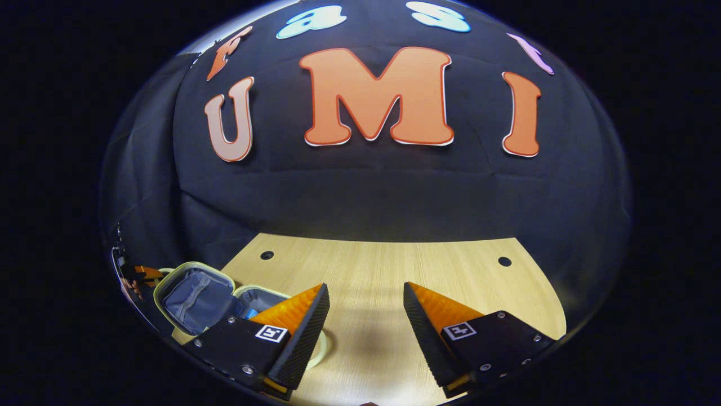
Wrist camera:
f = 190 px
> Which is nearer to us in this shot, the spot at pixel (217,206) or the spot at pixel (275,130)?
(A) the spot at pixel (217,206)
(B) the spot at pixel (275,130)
(B) the spot at pixel (275,130)
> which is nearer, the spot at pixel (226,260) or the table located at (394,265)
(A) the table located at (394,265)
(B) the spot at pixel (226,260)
(A) the table located at (394,265)
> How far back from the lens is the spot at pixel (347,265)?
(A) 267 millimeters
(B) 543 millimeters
(B) 543 millimeters
